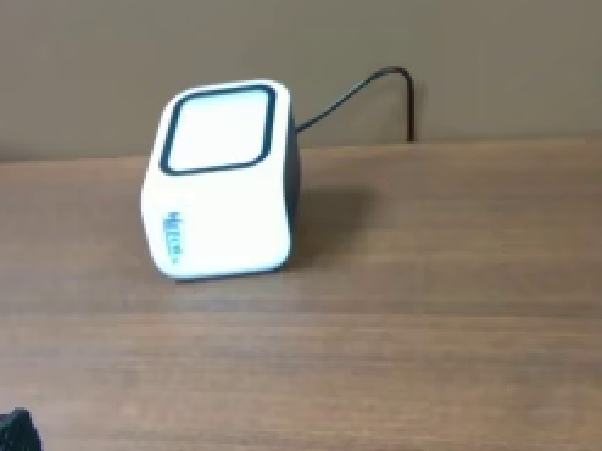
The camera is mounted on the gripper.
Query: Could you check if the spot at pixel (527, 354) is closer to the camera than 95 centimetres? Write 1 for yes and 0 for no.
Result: 1
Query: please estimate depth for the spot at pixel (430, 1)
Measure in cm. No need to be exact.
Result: 58 centimetres
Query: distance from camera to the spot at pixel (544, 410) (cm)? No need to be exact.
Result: 35 centimetres
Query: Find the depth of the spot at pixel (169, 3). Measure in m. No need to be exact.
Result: 0.64 metres
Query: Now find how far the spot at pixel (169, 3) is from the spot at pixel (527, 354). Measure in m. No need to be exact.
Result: 0.41 metres
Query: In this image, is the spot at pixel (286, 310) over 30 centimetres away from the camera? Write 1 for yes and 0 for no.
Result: 1
